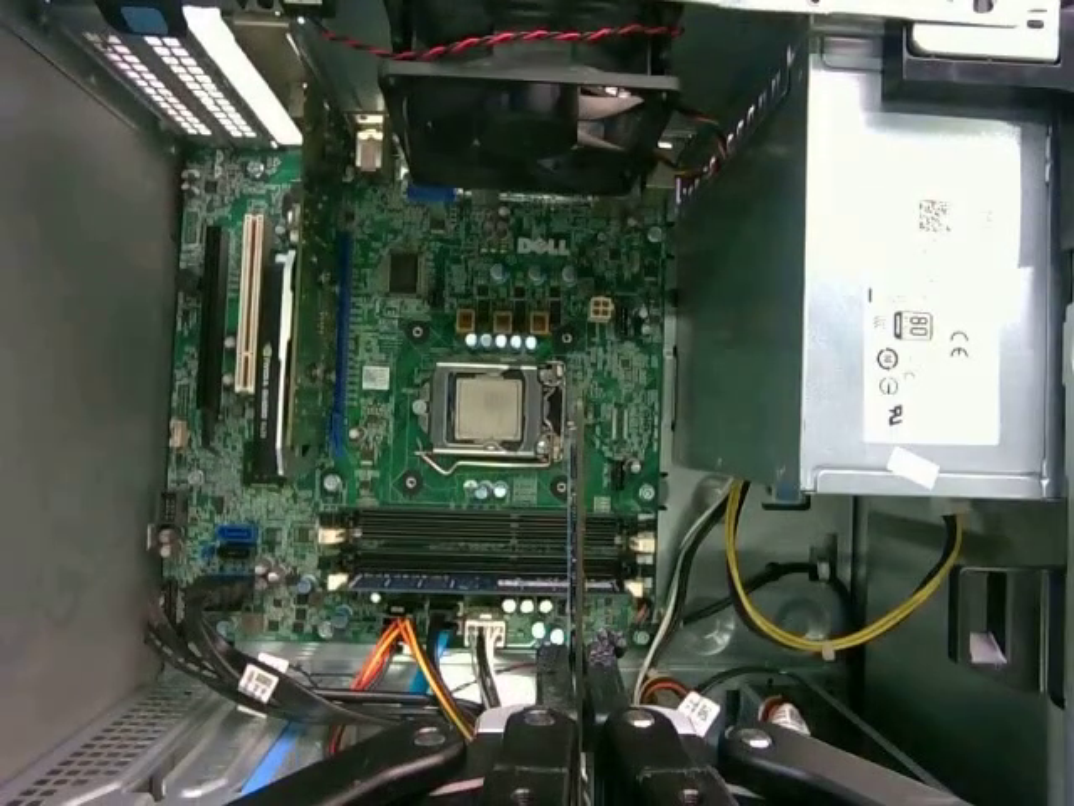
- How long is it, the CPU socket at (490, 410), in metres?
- 0.067 m
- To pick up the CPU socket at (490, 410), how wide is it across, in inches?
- 1.8 in
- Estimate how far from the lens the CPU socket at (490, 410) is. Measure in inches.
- 13.0 in
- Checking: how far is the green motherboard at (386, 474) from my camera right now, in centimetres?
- 33.2 cm
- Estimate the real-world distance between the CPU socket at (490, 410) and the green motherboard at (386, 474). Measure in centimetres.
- 6.1 cm
